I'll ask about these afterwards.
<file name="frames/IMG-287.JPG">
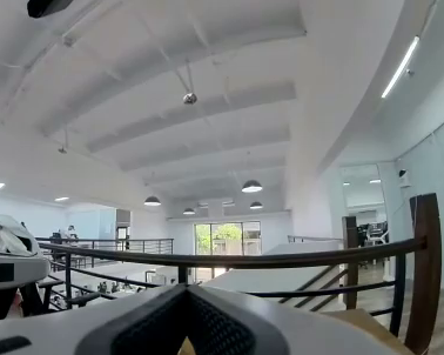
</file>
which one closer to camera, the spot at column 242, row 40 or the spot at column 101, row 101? The spot at column 242, row 40
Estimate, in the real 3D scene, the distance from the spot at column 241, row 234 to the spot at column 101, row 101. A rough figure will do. 6.0 m
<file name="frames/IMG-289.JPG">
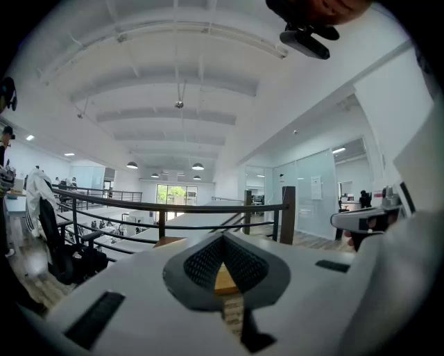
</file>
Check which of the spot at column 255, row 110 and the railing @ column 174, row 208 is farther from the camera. The spot at column 255, row 110
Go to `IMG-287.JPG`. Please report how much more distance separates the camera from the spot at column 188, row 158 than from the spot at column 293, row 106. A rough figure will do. 1.6 m
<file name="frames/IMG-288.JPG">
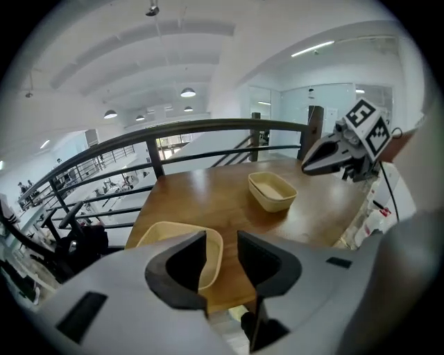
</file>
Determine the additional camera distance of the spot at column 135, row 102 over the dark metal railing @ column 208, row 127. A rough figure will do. 3.3 m
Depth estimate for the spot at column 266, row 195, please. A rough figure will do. 0.3 m
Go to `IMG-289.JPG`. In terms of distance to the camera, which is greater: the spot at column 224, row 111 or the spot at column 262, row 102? The spot at column 224, row 111
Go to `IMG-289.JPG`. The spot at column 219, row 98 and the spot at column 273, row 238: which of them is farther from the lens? The spot at column 219, row 98
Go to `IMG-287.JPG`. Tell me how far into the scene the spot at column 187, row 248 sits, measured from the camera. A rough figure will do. 6.5 m
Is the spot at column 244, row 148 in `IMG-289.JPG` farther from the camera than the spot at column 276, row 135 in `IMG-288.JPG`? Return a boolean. False
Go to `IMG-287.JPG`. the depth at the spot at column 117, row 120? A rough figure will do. 4.1 m
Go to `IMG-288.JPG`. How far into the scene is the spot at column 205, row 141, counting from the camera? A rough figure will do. 2.2 m
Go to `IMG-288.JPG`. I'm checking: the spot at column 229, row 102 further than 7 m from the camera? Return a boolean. False
